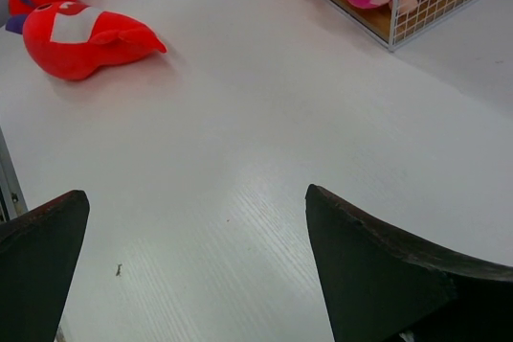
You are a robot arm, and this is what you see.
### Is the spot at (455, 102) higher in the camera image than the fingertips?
Yes.

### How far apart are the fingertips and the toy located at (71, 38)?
~41.0 centimetres.

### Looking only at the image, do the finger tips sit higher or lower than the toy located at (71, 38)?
Lower.

